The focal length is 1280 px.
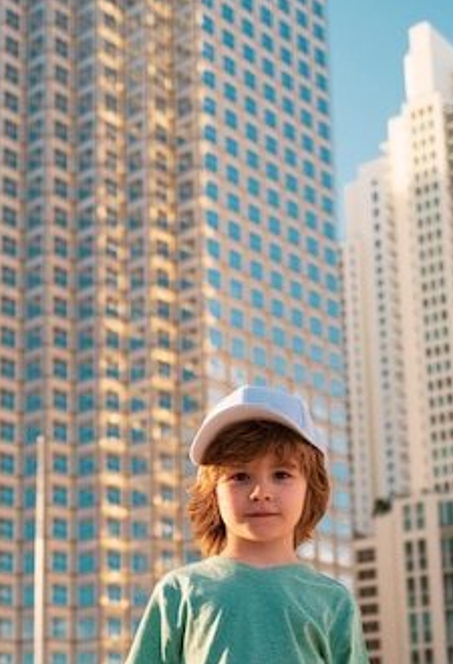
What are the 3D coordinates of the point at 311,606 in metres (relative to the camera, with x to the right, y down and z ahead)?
(0.19, 0.63, 2.92)

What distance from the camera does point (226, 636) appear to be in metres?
2.87

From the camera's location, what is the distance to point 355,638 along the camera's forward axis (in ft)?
9.75

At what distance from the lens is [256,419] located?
3.09 meters

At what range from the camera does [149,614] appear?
300cm

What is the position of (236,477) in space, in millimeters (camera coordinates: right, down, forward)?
(24, 351, 3071)

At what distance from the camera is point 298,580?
2966 millimetres

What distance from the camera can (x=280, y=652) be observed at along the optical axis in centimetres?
284

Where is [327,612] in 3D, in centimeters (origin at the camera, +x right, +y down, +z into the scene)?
(23, 65, 294)

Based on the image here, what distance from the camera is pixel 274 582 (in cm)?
293

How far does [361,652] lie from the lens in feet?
9.71

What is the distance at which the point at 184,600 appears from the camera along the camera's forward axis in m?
2.96

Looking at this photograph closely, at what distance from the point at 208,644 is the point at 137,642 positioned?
0.19 m

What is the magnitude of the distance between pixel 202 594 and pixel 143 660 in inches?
8.6

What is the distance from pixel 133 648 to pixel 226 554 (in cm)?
31

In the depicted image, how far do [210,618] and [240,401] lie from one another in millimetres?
521
